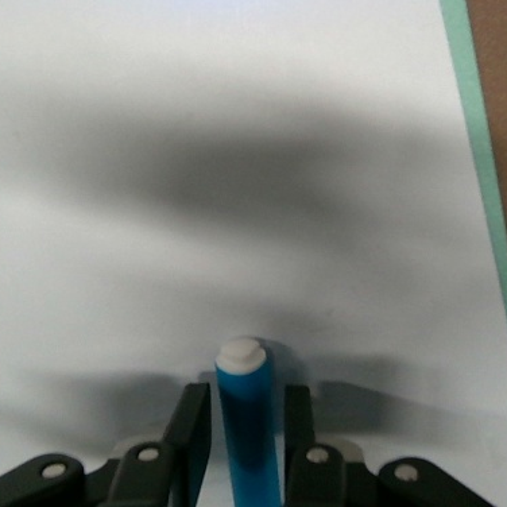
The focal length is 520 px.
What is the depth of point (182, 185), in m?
0.15
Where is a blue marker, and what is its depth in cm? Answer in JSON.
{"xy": [250, 429], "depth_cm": 15.6}
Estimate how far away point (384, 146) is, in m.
0.15
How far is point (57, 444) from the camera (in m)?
0.17
